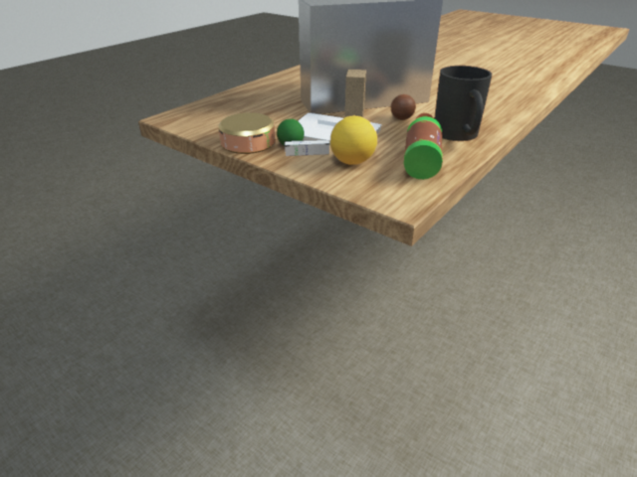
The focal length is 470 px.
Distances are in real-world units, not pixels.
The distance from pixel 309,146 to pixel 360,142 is 0.093 m.
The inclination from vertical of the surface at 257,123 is 90 degrees.
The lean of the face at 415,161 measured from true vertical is 0 degrees.
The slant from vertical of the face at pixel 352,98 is 0 degrees.
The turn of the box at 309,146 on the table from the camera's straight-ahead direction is 85 degrees.
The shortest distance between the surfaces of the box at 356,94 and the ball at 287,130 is 0.112 m.
